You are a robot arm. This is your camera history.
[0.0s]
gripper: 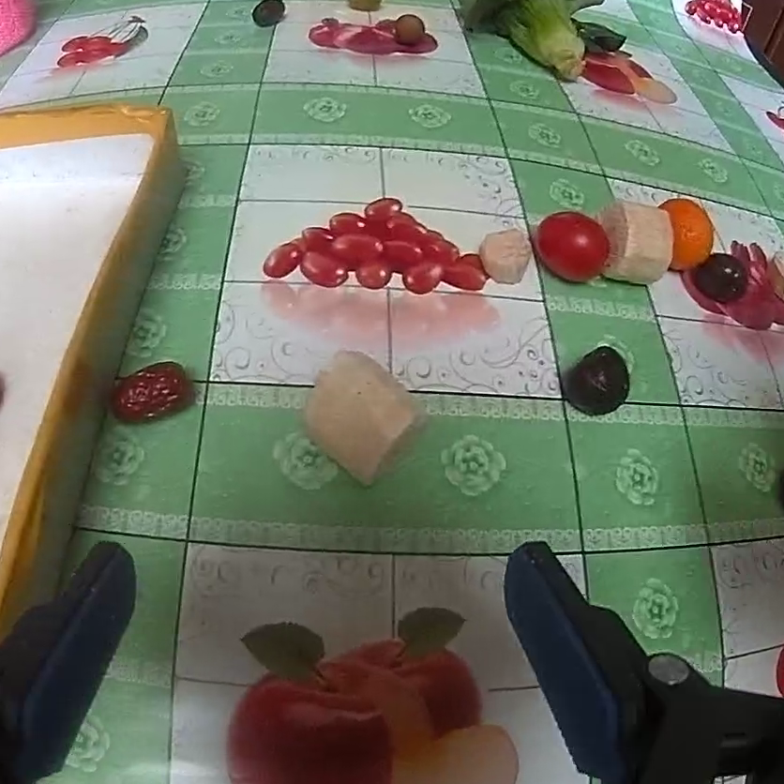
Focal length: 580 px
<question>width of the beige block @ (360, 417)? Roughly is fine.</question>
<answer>3 centimeters</answer>
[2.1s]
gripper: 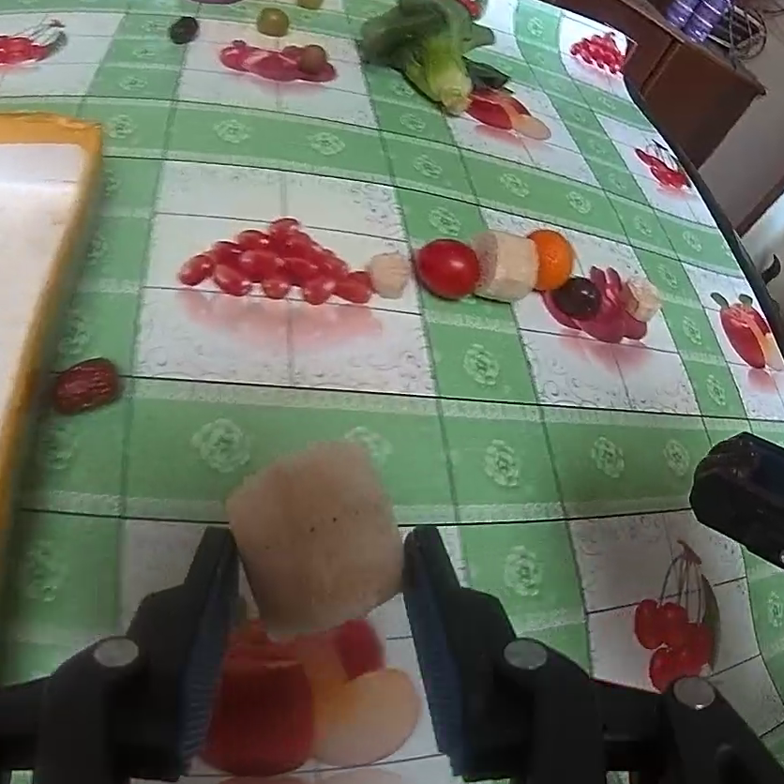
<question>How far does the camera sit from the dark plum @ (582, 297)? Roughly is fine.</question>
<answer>30 centimeters</answer>
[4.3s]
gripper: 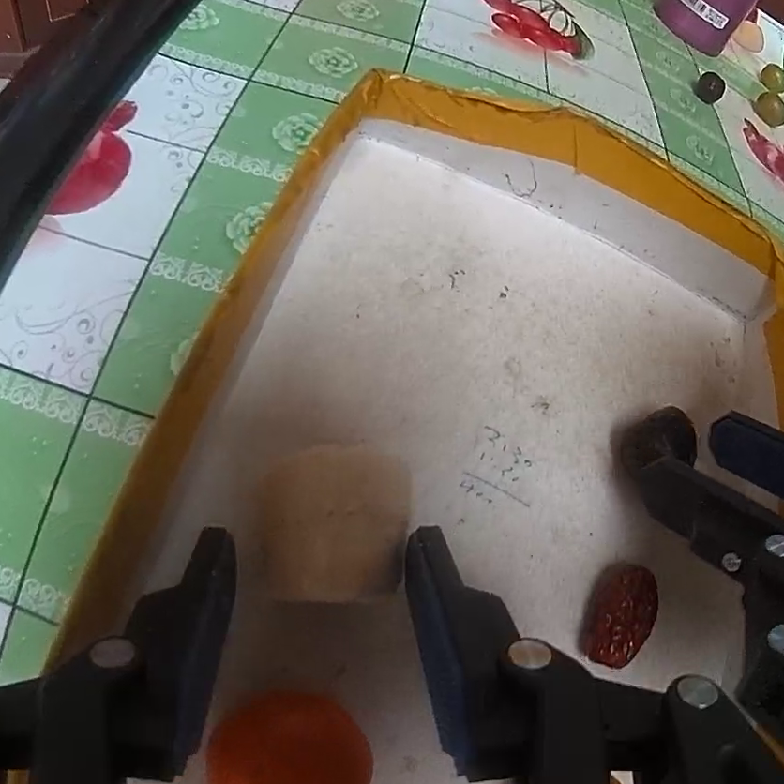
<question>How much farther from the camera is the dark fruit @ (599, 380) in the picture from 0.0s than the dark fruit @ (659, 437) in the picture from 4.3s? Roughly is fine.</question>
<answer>4 centimeters</answer>
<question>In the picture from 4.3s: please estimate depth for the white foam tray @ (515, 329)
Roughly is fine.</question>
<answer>17 centimeters</answer>
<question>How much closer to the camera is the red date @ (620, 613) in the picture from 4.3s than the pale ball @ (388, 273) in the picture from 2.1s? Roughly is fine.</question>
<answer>14 centimeters</answer>
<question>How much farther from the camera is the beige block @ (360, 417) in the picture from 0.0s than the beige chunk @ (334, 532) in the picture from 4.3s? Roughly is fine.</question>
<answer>6 centimeters</answer>
